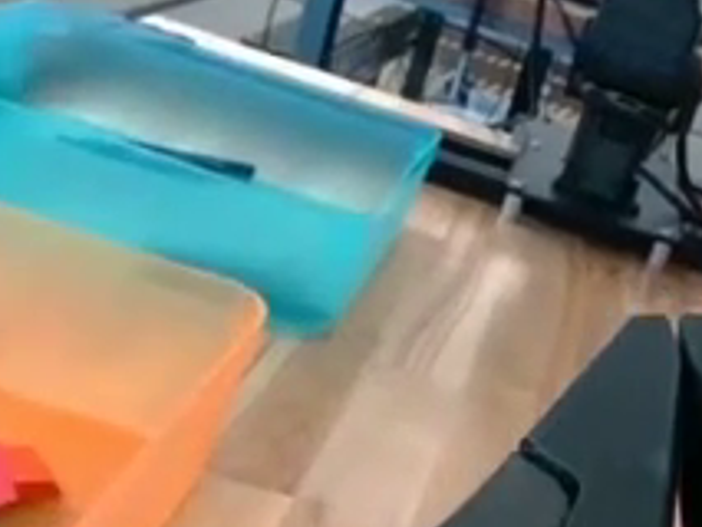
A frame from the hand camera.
farther object (the surface at column 456, row 321 | the surface at column 28, row 499) = the surface at column 456, row 321
depth reading for the surface at column 140, row 423 = 428 mm
farther object (the surface at column 308, row 47 | the surface at column 179, row 172) = the surface at column 308, row 47
estimated depth of the surface at column 416, row 393 = 494 mm
depth of the surface at column 463, row 452 = 458 mm
3D distance between the surface at column 140, row 423 and the surface at column 308, row 47 = 1519 mm
